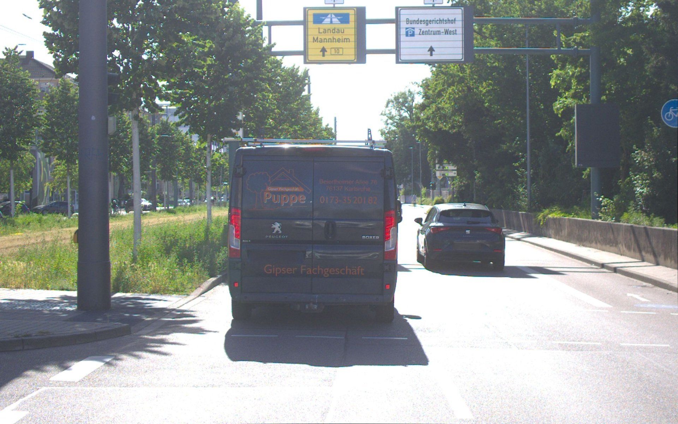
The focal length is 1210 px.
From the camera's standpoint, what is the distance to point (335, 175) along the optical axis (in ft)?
45.4

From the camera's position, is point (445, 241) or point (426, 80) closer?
point (445, 241)

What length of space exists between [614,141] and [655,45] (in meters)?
3.60

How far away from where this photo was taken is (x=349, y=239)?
1388 cm

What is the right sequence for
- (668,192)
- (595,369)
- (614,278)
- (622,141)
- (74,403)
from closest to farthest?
(74,403), (595,369), (614,278), (668,192), (622,141)

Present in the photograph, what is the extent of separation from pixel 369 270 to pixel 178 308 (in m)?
3.73

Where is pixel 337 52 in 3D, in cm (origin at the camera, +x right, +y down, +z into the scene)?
(2, -467, 3653)

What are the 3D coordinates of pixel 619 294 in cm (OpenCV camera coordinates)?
(481, 147, 2058)

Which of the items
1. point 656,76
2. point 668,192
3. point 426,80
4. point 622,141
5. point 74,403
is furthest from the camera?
point 426,80

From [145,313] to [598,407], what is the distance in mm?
7865

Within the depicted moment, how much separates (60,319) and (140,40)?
7.42 metres

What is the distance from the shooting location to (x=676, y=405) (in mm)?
9374

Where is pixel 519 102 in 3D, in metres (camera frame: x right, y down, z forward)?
(8.41, -4.81, 55.55)

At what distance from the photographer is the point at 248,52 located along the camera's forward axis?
30.8 m

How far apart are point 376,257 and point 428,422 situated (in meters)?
5.53

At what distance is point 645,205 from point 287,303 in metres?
20.1

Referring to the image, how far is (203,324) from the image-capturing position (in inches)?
577

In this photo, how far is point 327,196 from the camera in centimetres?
1384

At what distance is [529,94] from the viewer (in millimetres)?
56508

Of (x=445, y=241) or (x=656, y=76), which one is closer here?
(x=445, y=241)

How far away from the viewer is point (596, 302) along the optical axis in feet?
62.5

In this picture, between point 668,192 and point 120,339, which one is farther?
point 668,192

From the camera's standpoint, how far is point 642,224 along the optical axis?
3029cm
